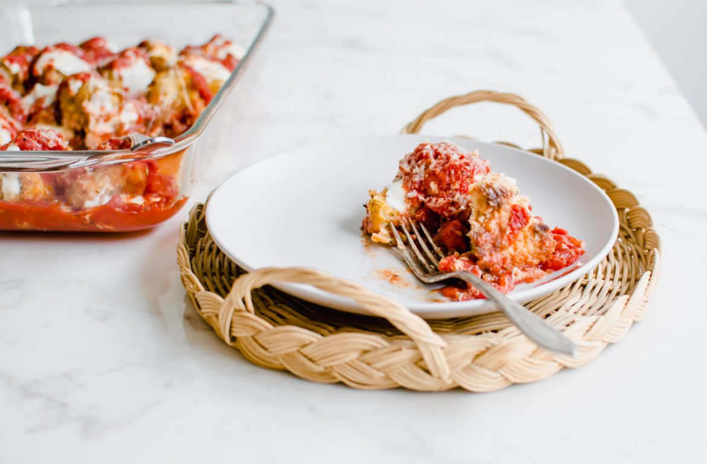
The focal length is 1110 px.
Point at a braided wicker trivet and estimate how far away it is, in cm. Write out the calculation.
Location: (411, 335)
Opposite edges: (209, 324), (655, 281)
Apparent size = √((655 - 209)² + (324 - 281)²) = 448 px
Physical size ≈ 25.1 cm
Distance from the camera = focal length · physical size / apparent size = 1110 · 25.1 / 448 = 62.2 cm
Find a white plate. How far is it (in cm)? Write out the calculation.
Location: (333, 214)
Opposite edges: (206, 217), (616, 220)
Apparent size = √((616 - 206)² + (220 - 217)²) = 410 px
Physical size ≈ 27.6 cm
Distance from the camera = focal length · physical size / apparent size = 1110 · 27.6 / 410 = 74.7 cm
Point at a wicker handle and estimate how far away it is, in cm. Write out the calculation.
Location: (348, 290)
Opposite edges: (237, 278), (445, 344)
Apparent size = √((445 - 237)² + (344 - 278)²) = 218 px
Physical size ≈ 11.4 cm
Distance from the camera = focal length · physical size / apparent size = 1110 · 11.4 / 218 = 58.0 cm
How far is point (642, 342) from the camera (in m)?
0.660
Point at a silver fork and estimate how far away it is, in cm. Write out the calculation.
Location: (504, 303)
Opposite edges: (390, 227), (575, 353)
Apparent size = √((575 - 390)² + (353 - 227)²) = 224 px
Physical size ≈ 12.1 cm
Distance from the camera = focal length · physical size / apparent size = 1110 · 12.1 / 224 = 60.0 cm
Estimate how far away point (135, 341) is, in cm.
66.1
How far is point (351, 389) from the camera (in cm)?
61.9
